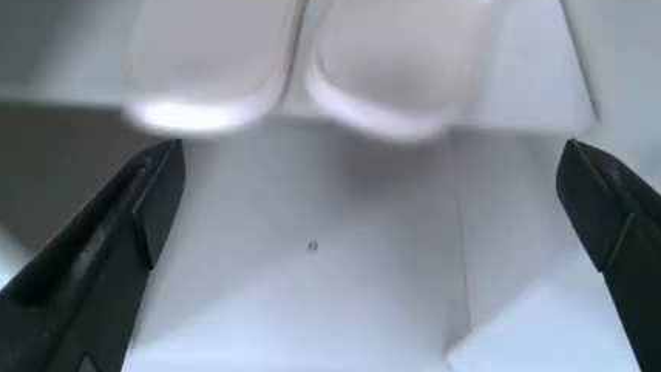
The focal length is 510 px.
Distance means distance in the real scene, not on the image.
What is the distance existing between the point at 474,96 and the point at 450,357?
0.25 metres

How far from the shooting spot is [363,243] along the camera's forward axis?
50.4cm

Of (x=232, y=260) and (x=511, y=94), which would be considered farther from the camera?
(x=232, y=260)

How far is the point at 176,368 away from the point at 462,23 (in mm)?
373

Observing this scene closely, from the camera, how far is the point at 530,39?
283 millimetres

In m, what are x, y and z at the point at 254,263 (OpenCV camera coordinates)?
(-0.075, 0.076, 0.499)

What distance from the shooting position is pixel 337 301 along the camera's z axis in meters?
0.48

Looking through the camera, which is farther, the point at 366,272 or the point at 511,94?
the point at 366,272

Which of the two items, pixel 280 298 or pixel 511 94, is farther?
pixel 280 298

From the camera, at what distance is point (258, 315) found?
47.4cm

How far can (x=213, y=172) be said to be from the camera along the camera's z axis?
542 mm

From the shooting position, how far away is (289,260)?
0.50m

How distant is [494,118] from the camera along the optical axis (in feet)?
0.87

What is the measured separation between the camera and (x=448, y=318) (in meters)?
0.46

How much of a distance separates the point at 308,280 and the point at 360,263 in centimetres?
5.3

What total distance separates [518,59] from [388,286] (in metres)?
0.27

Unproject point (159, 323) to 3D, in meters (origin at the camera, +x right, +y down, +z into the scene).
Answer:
(-0.158, 0.127, 0.473)
